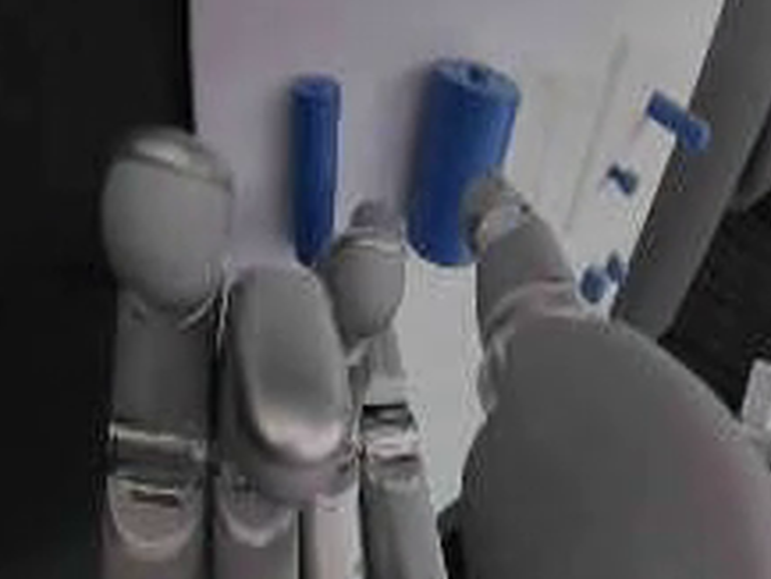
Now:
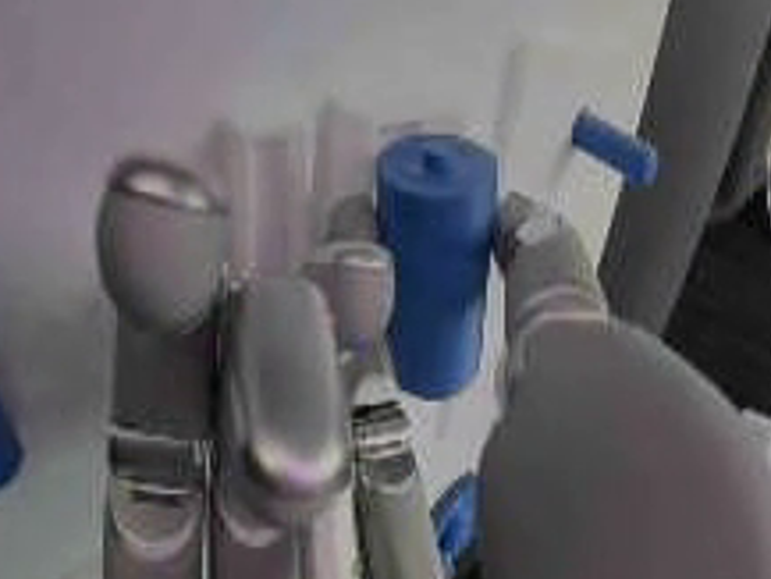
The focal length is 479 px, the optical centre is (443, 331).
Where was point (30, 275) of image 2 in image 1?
[343, 121]
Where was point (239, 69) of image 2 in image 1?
[479, 21]
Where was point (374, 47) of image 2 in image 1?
[545, 23]
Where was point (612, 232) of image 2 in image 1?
[657, 190]
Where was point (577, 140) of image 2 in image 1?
[648, 108]
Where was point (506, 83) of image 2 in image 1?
[609, 59]
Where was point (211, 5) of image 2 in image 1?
out of view
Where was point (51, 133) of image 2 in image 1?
[380, 31]
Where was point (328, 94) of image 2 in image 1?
[518, 48]
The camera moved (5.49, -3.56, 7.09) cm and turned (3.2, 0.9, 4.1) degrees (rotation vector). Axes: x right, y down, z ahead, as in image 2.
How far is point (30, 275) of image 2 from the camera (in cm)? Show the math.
In image 1: (343, 121)
Lens distortion: too large to triangulate
Estimated depth ≈ 8.6 cm
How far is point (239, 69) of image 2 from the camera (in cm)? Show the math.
In image 1: (479, 21)
Lens distortion: too large to triangulate
Estimated depth ≈ 10.5 cm
